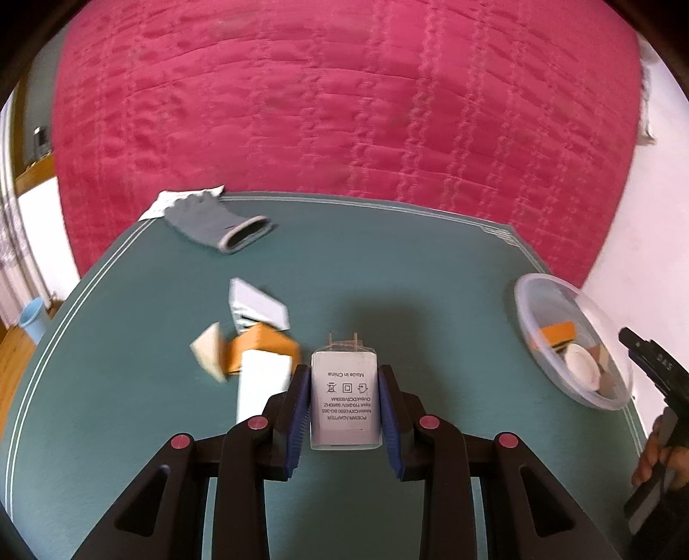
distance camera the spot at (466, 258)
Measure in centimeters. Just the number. 37.0
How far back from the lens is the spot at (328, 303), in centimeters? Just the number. 25.9
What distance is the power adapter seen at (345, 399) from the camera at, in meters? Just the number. 0.105
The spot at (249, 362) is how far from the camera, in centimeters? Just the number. 15.7
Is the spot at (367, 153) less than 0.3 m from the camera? No.
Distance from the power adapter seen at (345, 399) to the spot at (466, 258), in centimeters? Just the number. 33.9
